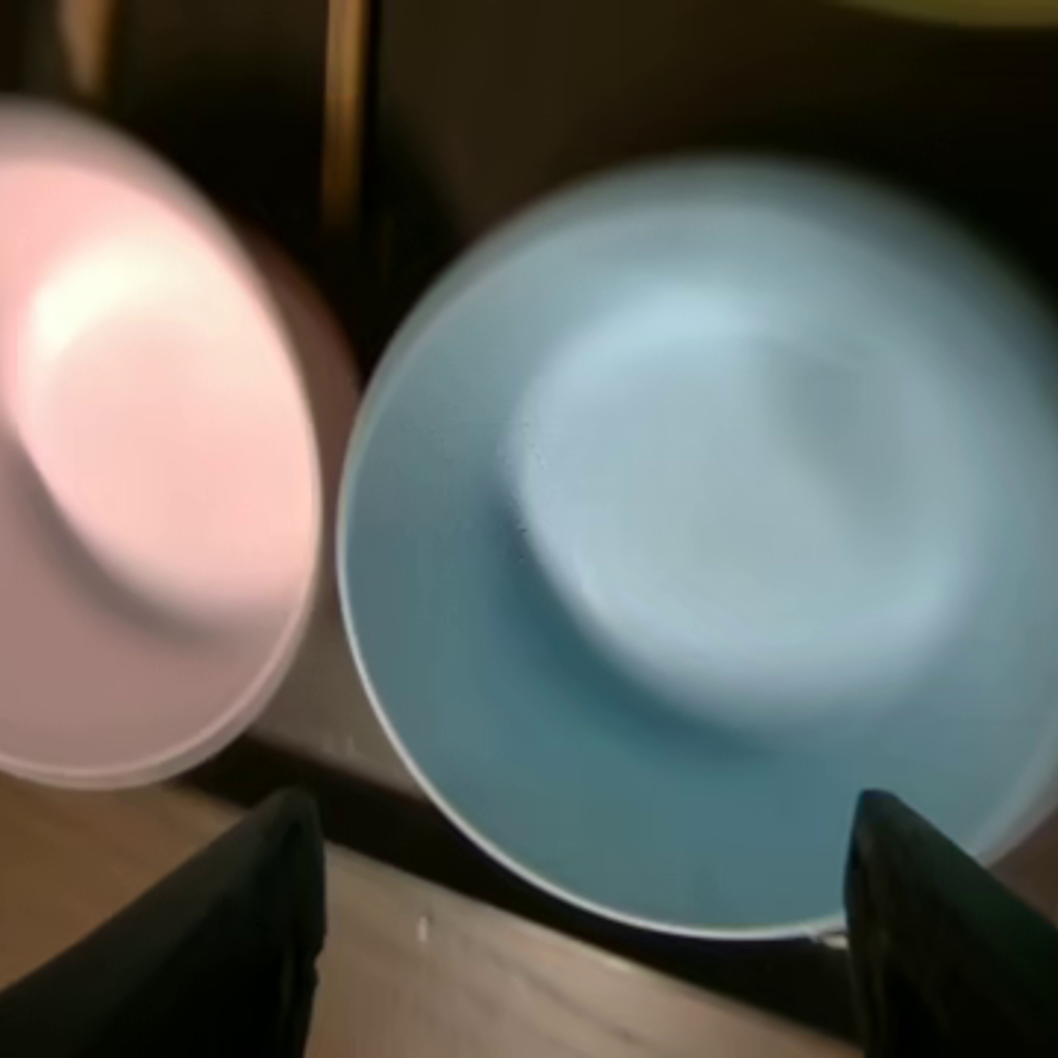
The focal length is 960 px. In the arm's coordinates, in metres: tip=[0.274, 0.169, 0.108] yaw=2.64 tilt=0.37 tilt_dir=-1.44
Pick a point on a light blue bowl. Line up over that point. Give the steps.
Light blue bowl: at (742, 545)
Going straight down, the gripper lands at: (694, 623)
Gap right in the image ≈ 0.010 m
Gap up in the image ≈ 0.017 m
Image right, in the arm's axes = (cos(yaw), sin(yaw)) = (cos(2.64), sin(2.64)) = (-0.877, 0.481)
Image up, in the arm's axes = (-sin(yaw), cos(yaw)) = (-0.481, -0.877)
Move = gap right × image right + gap up × image up = 0.010 × (-0.877, 0.481) + 0.017 × (-0.481, -0.877) = (-0.017, -0.010) m
Target = tip + move = (0.274, 0.169) + (-0.017, -0.010) = (0.257, 0.159) m
Length of the move = √((-0.017)² + (-0.010)²) = 0.01972 m
Lined up to begin with (within 0.02 m)? 0.01972 < 0.02, so yes
